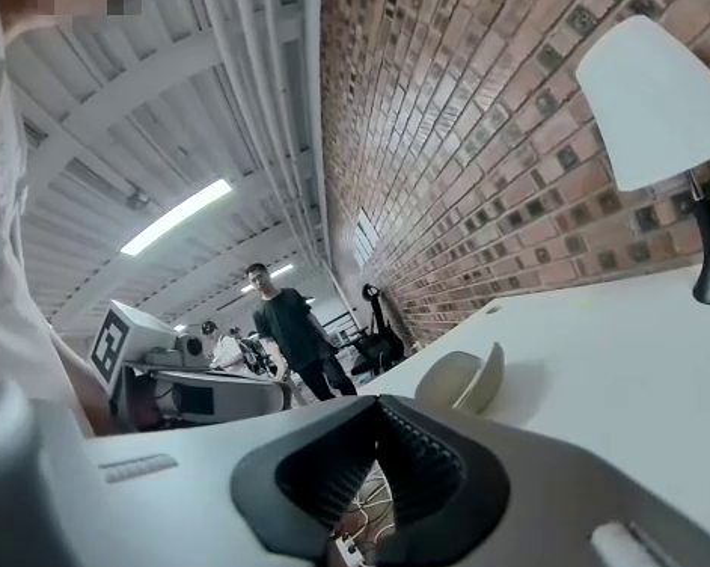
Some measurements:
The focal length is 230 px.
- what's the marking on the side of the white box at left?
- It has a black-and-white square marker pattern, like a fiducial tag.
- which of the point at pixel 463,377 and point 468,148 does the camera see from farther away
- Point 468,148
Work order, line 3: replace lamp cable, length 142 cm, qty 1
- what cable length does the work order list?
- The work order lists a cable length of 142 cm.
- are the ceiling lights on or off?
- on
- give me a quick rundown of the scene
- It's a wrist or hand-held gripper view, tilted, over a white table in an open indoor workspace with a brick wall and a white ceiling. There's a lamp and a pale curved dish-like object on the table. A person in a dark T-shirt stands further back, with other people and equipment behind.
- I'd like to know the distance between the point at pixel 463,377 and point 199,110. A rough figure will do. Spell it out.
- Two hundred forty-four centimetres
